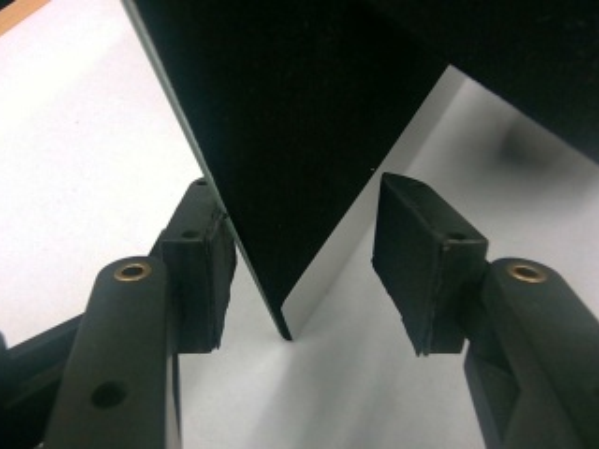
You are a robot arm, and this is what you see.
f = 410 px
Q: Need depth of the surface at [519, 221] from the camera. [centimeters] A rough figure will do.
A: 15
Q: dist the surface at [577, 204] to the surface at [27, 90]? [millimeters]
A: 295
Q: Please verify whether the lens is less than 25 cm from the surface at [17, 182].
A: Yep
